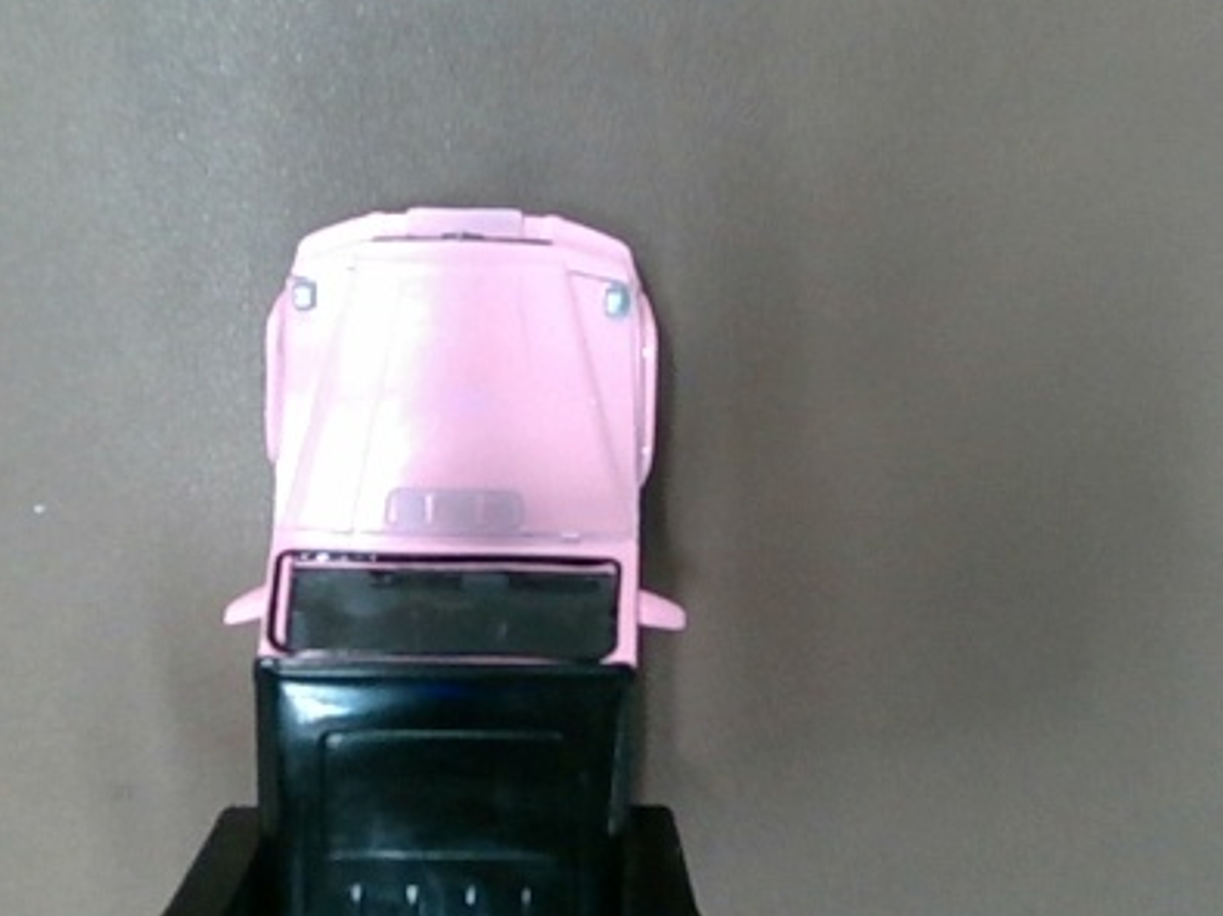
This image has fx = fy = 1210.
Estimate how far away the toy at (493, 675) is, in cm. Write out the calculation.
Real size ≈ 4.1 cm
Opposite edges: (259, 675), (631, 675)
Size in pixels = 631 - 259 = 372 px
Depth = focal length * real size / size in pixels = 1210 * 4.1 / 372 = 13.3 cm
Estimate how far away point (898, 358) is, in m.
0.179
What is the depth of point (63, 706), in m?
0.187
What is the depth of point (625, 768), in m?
0.136
